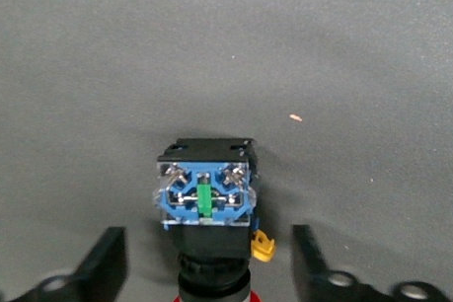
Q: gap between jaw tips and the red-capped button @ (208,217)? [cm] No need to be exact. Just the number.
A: 4
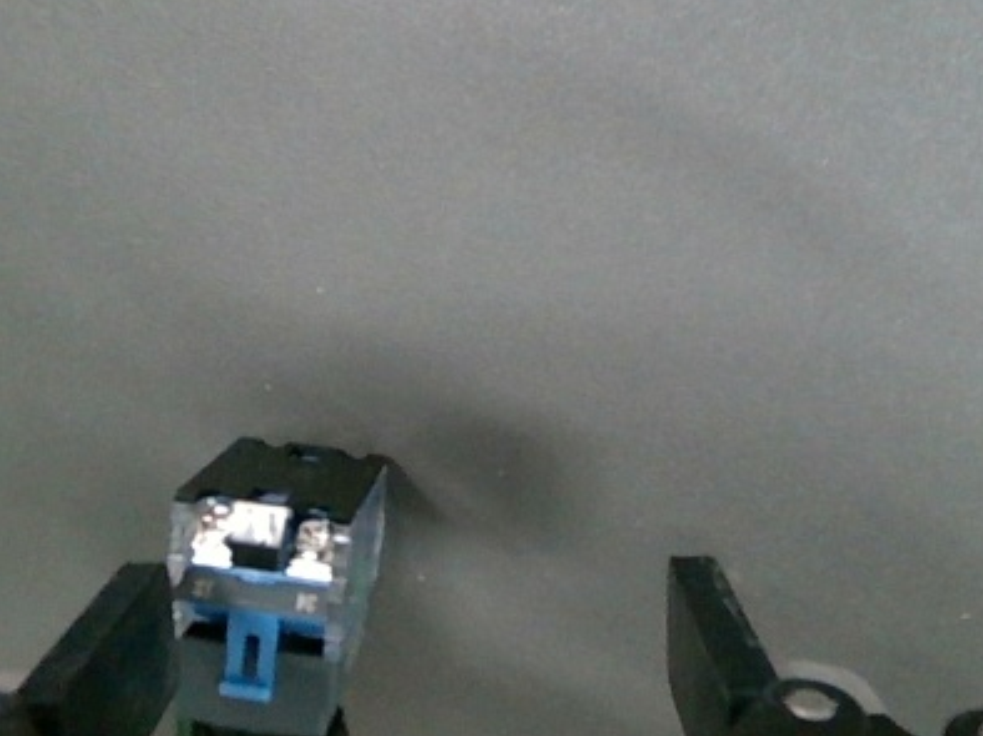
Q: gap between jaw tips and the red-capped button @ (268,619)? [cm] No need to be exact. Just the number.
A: 3
